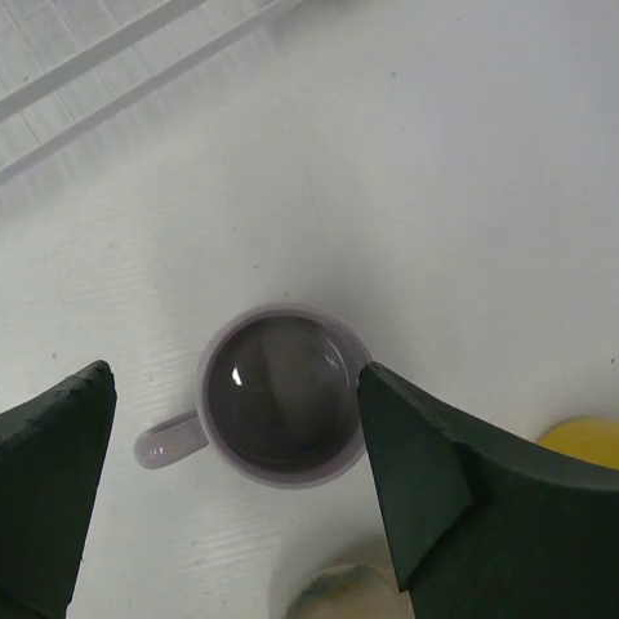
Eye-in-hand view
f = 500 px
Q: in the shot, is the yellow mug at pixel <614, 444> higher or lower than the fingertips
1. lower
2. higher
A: 1
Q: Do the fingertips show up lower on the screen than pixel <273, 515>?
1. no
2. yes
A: 1
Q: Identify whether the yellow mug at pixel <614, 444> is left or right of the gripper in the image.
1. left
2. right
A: 2
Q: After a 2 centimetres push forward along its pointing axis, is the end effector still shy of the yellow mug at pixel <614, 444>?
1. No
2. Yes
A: 2
